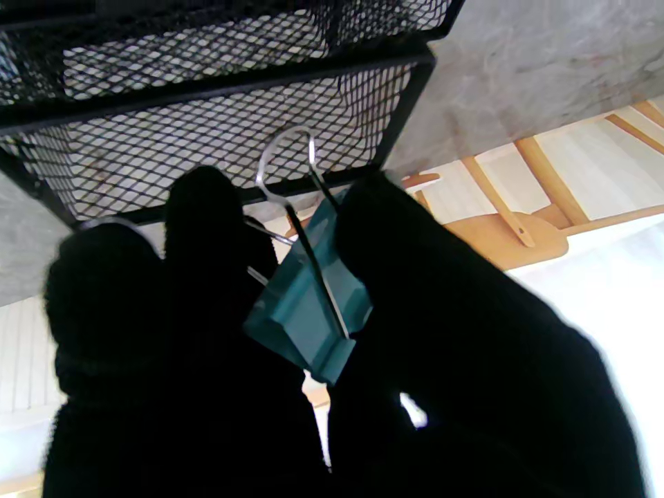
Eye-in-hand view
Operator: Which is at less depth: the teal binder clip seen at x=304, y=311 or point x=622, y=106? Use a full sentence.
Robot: Of the teal binder clip seen at x=304, y=311 and point x=622, y=106, nearest the camera position is the teal binder clip seen at x=304, y=311.
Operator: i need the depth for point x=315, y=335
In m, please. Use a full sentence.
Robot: Relative to the camera, point x=315, y=335 sits at a depth of 0.102m.
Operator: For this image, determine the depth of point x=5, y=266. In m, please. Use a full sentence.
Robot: The distance between the lens and point x=5, y=266 is 0.284m.
